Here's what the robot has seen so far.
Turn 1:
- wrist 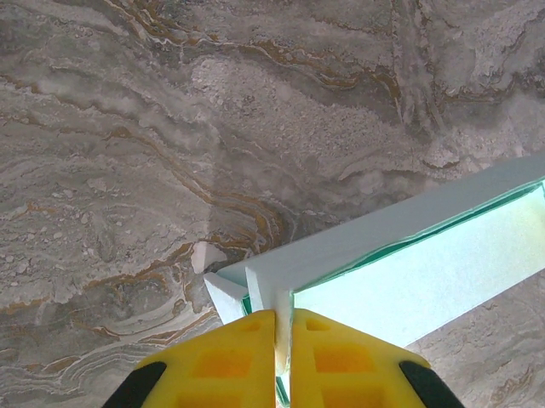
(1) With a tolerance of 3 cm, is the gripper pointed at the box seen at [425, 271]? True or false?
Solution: False.
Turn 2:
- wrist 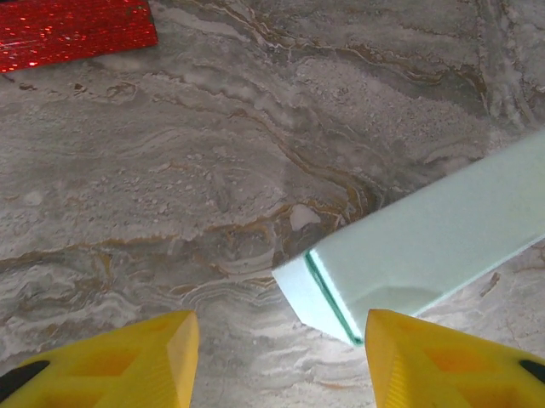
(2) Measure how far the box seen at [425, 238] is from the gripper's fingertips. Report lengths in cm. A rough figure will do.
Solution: 8 cm.
